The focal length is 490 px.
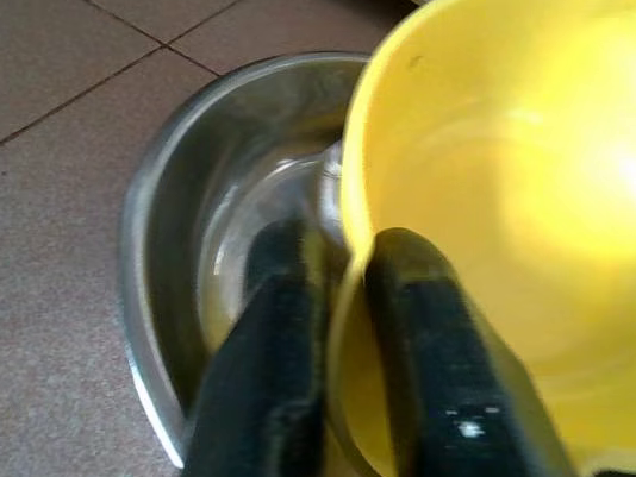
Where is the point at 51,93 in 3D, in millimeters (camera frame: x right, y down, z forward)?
(-91, -50, 162)

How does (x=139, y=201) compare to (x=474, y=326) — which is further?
(x=139, y=201)

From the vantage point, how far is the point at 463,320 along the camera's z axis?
2.63 inches

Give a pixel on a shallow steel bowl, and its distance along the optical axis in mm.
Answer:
(161, 264), 104 mm

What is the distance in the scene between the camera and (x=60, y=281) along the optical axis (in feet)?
0.408

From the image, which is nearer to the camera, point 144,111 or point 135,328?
point 135,328

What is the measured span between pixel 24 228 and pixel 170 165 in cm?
4.8

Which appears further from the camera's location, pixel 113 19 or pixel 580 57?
pixel 113 19

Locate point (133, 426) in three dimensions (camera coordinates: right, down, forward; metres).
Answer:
(-0.042, 0.043, 0.110)

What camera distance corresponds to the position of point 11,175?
138mm

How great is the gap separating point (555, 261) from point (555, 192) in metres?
0.022

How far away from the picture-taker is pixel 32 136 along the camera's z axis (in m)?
0.149

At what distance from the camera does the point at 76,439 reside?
4.14 inches

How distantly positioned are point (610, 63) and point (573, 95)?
0.50 inches

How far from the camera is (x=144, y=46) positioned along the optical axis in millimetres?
191

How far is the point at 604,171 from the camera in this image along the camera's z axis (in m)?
0.149

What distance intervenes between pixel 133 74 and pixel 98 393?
0.397 ft

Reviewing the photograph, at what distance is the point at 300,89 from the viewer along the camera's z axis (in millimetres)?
149
